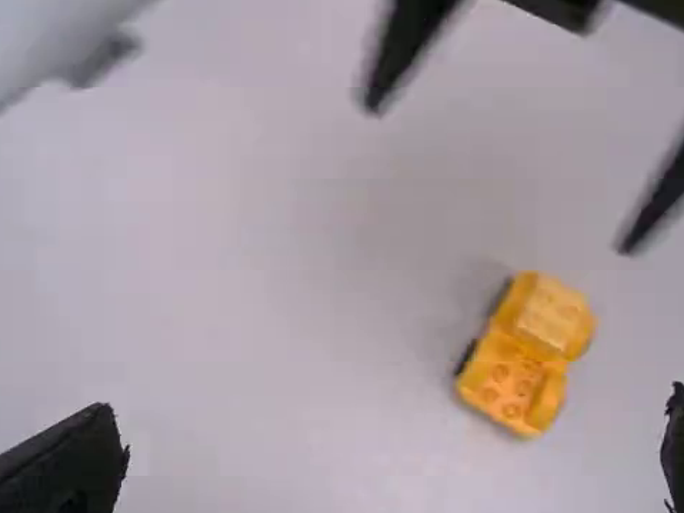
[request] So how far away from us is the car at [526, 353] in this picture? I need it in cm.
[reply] Its depth is about 33.3 cm.
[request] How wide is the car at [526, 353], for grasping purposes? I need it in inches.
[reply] It's about 2.2 in across.
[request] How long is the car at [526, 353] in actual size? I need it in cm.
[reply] around 9.2 cm
